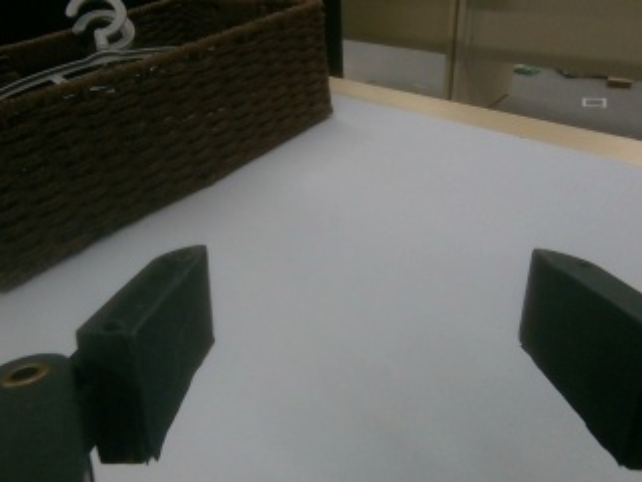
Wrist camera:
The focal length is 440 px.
### Between point (195, 35) and point (313, 147), which is at greater depth?
point (195, 35)

### From the camera's point of view, is point (239, 410) more than 33 centimetres away?
no

### What's the camera depth reading for point (392, 125)? Measure in cm.
47.9 centimetres

### how much behind point (602, 370) is point (269, 386)
Measure in cm.
15.8 centimetres

